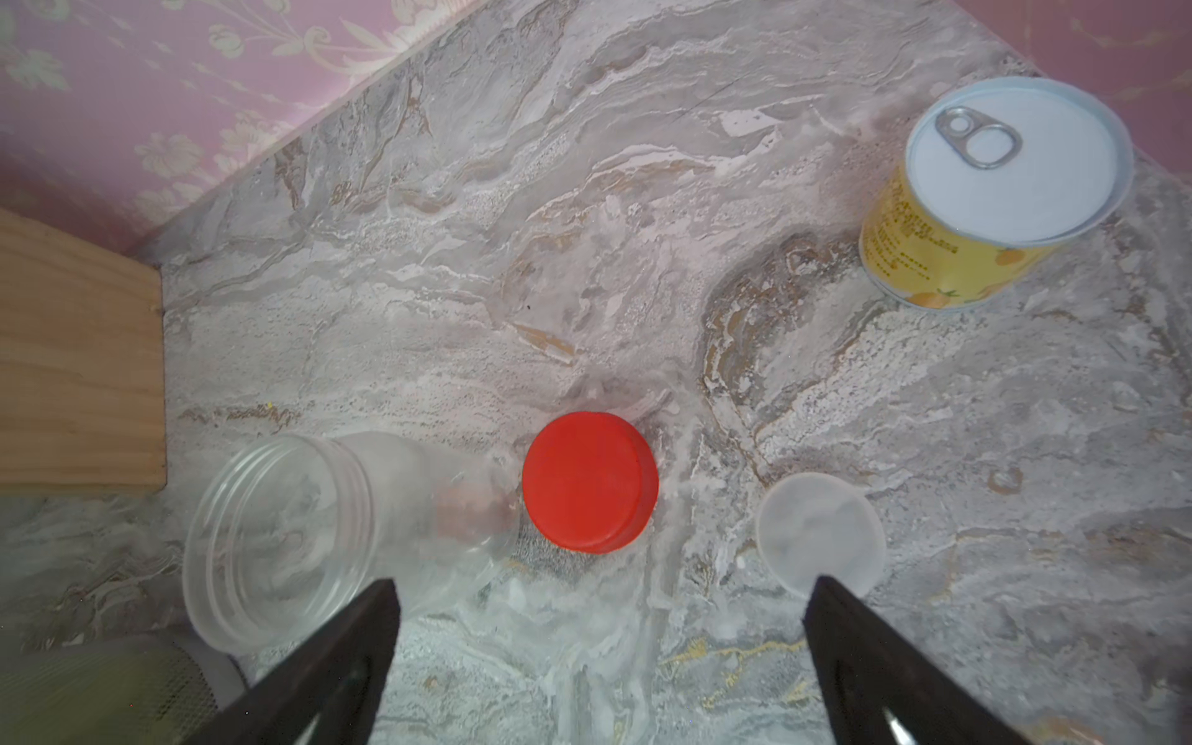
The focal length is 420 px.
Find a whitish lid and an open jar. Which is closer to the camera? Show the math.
Whitish lid: at (818, 531), depth: about 20.2 cm
Open jar: at (290, 536), depth: about 14.3 cm
Comparison: 14.3 < 20.2
Closer: open jar
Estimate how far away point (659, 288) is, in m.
0.262
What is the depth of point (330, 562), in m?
0.129
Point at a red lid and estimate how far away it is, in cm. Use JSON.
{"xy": [590, 480], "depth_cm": 21.1}
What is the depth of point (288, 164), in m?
0.386
